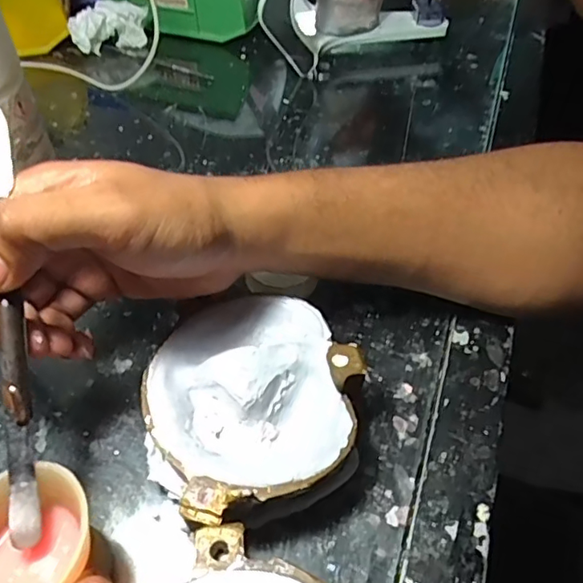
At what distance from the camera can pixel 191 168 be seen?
42.0 centimetres

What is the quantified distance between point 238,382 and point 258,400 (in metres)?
0.012

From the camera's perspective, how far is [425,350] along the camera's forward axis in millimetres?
294

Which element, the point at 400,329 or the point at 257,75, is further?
the point at 257,75

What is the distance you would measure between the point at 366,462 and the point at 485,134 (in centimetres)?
29.6

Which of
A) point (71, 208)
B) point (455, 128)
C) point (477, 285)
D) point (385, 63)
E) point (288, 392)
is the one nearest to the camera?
point (71, 208)

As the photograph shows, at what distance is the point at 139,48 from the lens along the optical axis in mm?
546

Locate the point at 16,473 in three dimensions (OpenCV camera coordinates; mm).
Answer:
(-104, 69, 203)

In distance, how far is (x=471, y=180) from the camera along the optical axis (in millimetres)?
273

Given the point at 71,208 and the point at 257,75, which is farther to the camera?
the point at 257,75

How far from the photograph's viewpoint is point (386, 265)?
27.5 cm

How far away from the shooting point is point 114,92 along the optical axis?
49.1cm

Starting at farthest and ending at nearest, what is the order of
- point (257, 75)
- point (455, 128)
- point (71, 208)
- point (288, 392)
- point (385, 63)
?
point (257, 75), point (385, 63), point (455, 128), point (288, 392), point (71, 208)

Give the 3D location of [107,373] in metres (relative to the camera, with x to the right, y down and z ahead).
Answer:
(-0.099, 0.044, 0.290)

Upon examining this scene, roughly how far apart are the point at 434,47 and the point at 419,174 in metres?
0.325

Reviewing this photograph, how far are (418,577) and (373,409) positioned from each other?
0.077 metres

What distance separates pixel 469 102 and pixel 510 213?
0.239m

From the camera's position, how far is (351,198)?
0.258 m

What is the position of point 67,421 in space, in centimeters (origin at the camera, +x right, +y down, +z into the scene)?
(-11.1, 6.5, 26.9)

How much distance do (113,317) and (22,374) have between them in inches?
4.36

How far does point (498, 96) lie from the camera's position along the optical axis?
0.469 m

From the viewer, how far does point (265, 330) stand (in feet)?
0.894
